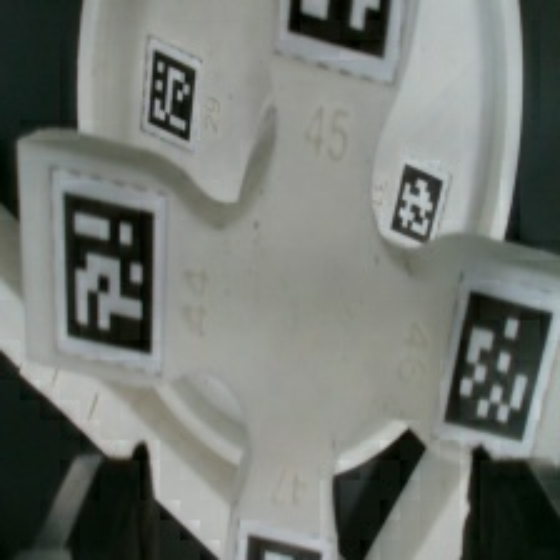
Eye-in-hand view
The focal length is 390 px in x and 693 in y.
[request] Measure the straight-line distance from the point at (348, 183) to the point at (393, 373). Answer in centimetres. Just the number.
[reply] 2.9
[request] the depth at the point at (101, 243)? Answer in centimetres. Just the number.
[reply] 8.6
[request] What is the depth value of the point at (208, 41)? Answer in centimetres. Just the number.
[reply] 18.3
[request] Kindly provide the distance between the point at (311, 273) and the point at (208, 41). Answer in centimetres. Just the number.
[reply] 12.0
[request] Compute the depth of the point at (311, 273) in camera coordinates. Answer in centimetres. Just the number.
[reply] 8.8
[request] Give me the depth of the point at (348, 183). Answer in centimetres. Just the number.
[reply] 8.2
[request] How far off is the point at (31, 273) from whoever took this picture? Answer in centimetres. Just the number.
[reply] 8.8
